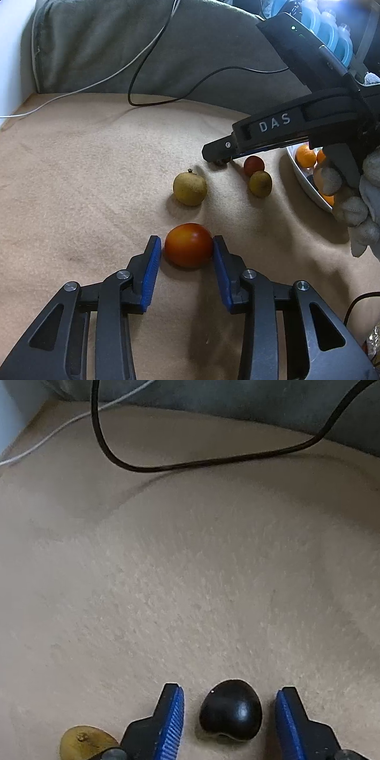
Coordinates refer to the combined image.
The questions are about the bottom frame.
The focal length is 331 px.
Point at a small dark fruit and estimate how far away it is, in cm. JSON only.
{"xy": [230, 718], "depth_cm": 11.2}
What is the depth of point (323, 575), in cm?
13.8
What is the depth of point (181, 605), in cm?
14.9
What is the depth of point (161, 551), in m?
0.162
